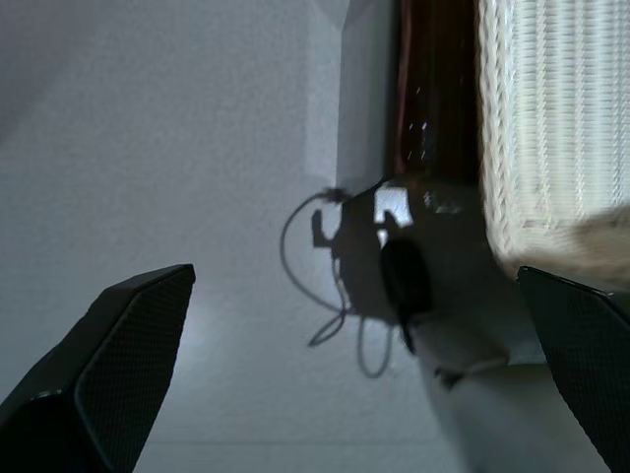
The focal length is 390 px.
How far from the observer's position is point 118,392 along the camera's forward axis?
74 mm

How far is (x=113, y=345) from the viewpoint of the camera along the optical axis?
0.07 metres

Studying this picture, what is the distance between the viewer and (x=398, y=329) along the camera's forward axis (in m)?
0.56

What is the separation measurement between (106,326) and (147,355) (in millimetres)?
16

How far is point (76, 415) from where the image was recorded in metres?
0.06

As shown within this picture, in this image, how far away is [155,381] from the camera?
89 millimetres

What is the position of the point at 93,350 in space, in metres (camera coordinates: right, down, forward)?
(-0.039, 0.019, 0.067)

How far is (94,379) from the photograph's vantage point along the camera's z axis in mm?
66

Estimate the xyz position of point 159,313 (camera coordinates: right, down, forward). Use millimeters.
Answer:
(-36, 18, 92)

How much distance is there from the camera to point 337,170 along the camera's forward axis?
543 millimetres

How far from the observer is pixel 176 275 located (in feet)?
0.33

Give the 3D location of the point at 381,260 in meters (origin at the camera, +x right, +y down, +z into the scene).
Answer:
(0.100, 0.029, 0.553)

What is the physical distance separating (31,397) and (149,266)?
0.57 meters

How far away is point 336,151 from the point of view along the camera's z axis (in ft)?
1.77
